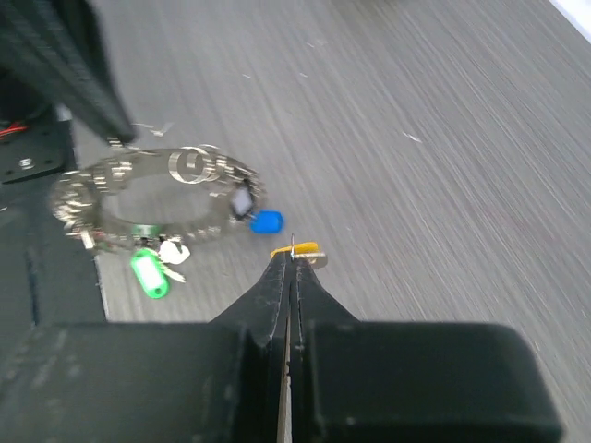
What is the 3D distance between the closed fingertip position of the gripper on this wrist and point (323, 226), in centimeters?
23.3

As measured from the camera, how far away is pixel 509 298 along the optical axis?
35.7 centimetres

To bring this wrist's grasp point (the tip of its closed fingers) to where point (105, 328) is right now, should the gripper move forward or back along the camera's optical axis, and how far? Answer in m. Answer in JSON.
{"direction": "back", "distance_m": 0.115}

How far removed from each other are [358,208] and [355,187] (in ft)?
0.081

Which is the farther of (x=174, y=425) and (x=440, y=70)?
(x=440, y=70)

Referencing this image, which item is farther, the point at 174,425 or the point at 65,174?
the point at 65,174

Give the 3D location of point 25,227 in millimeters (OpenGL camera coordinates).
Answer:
(-275, -7, -363)

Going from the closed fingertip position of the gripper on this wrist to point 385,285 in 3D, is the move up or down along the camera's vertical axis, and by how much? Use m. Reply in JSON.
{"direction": "down", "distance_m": 0.046}

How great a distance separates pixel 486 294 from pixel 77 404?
39.2cm

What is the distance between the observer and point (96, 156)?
403 millimetres

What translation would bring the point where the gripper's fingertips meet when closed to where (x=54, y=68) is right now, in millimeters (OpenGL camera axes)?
(-110, 88, -16)

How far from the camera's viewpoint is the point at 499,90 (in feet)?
1.533

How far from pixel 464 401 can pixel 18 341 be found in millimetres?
402

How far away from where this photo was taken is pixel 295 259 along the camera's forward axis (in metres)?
0.137

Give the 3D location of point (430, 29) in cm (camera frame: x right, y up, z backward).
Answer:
(19.0, 27.1, -50.8)

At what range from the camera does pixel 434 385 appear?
3.1 centimetres

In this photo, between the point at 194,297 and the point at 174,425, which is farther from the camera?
the point at 194,297

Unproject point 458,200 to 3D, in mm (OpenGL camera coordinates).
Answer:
(179, 23, -400)

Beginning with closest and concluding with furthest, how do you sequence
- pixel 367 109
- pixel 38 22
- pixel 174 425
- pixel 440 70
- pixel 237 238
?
pixel 174 425 < pixel 38 22 < pixel 237 238 < pixel 367 109 < pixel 440 70

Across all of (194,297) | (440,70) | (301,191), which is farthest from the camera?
(440,70)

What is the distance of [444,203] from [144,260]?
31.8 centimetres

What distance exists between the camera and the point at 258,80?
45.6 cm

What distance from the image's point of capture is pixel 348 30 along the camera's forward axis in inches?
19.64

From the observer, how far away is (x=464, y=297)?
355 mm

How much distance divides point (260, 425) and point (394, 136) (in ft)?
1.353

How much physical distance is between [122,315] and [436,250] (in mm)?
316

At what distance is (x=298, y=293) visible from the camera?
0.100m
